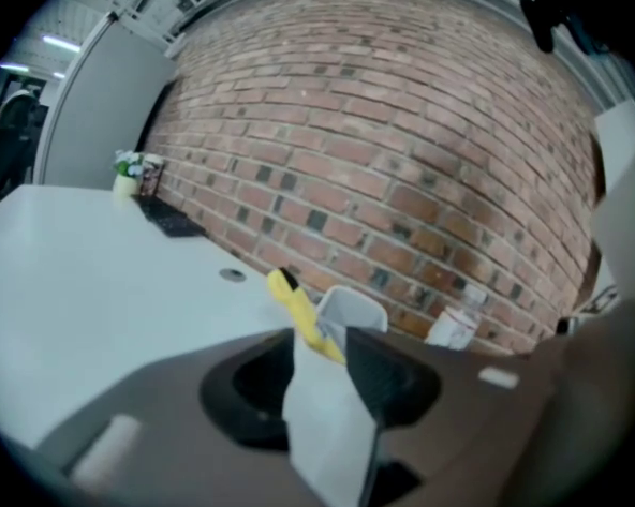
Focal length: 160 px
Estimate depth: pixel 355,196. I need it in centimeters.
Approximately 32 centimeters
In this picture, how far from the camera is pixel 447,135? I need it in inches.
Approximately 10 inches
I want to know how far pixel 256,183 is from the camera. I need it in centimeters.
Approximately 38 centimeters
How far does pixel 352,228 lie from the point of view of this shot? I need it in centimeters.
Approximately 33 centimeters
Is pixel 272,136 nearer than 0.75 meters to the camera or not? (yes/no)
Yes
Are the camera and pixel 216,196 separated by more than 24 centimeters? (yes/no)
Yes
